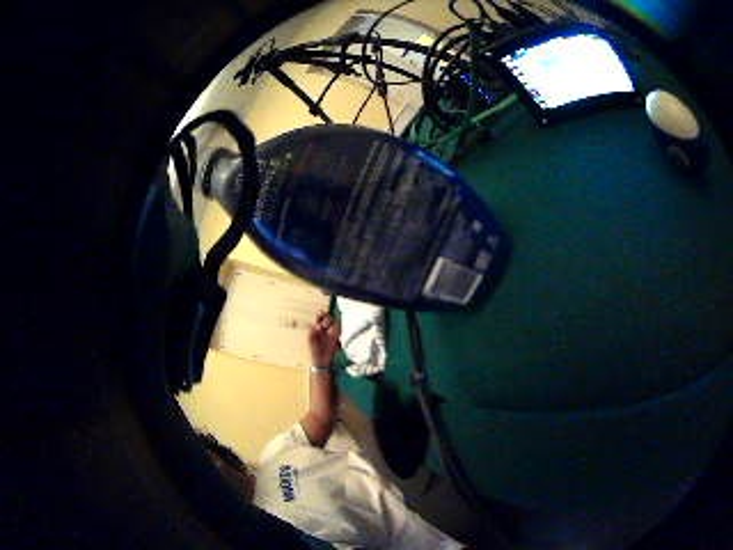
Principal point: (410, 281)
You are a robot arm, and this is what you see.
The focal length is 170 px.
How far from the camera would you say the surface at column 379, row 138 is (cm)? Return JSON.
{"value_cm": 7.6}
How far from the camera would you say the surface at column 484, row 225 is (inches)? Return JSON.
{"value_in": 4.4}
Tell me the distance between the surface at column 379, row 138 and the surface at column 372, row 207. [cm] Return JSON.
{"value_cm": 4.0}
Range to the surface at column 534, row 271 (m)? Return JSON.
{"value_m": 0.109}
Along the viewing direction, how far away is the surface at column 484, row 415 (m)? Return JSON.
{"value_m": 0.071}
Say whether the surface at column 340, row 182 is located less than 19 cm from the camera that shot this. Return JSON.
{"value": true}
